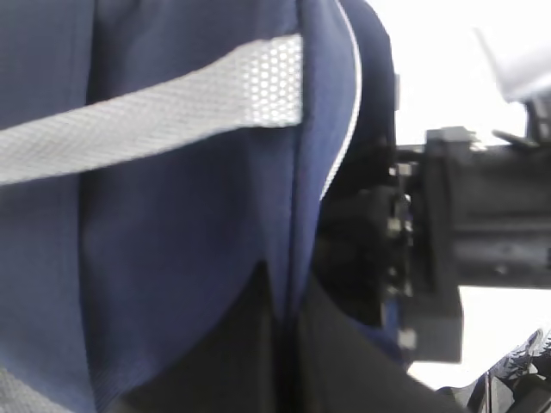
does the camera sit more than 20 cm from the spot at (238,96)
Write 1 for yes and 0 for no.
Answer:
0
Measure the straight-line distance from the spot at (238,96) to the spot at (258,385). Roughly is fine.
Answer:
6 cm
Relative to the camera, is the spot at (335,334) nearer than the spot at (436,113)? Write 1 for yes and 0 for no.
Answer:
1
